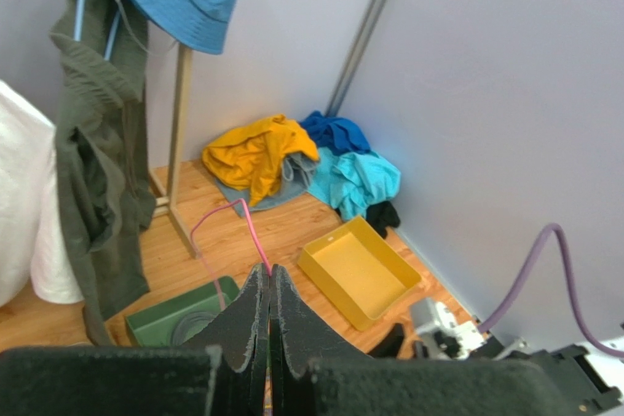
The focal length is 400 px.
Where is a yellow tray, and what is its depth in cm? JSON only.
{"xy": [350, 262], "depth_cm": 89.7}
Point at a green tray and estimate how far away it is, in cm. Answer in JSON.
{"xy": [150, 324], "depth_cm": 69.2}
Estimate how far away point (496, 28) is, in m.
0.736
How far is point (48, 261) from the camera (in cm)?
45.7
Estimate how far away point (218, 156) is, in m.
0.911
